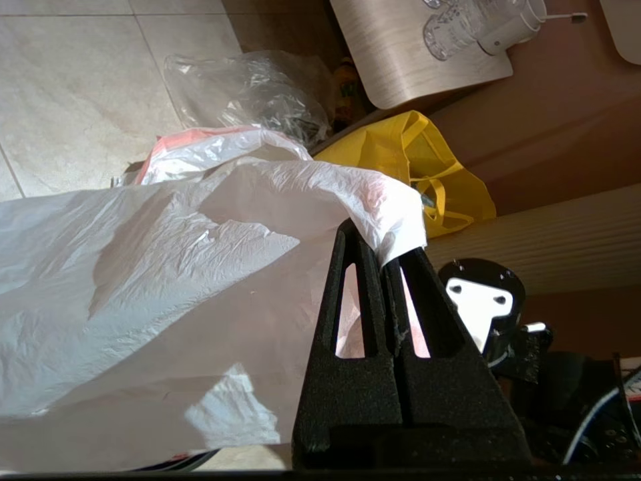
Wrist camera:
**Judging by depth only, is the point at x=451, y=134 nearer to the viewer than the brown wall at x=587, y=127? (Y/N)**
N

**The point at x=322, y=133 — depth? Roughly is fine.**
around 94 cm

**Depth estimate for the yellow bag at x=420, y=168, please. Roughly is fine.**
around 80 cm

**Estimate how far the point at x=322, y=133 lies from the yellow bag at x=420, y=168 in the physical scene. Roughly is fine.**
around 25 cm

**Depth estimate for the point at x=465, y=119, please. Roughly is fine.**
around 98 cm

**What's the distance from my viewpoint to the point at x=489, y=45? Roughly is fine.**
around 79 cm

